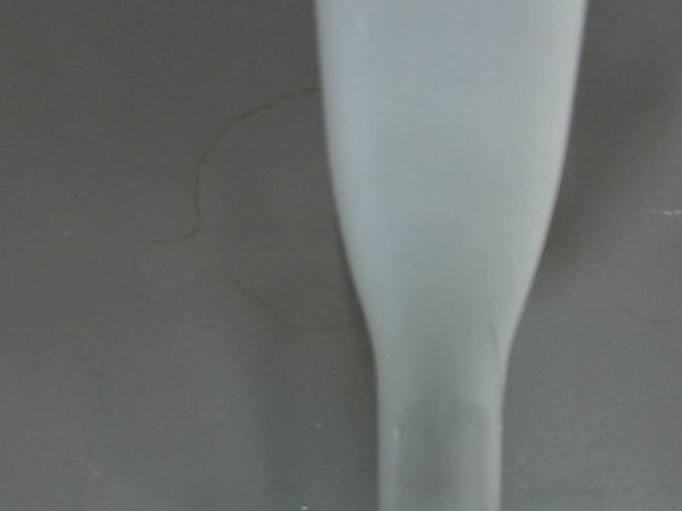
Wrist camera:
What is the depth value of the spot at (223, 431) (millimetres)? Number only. 206
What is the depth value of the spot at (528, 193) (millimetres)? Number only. 150
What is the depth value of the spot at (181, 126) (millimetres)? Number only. 160
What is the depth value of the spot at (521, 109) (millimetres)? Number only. 141
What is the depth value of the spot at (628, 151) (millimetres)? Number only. 155
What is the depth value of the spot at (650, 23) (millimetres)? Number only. 141
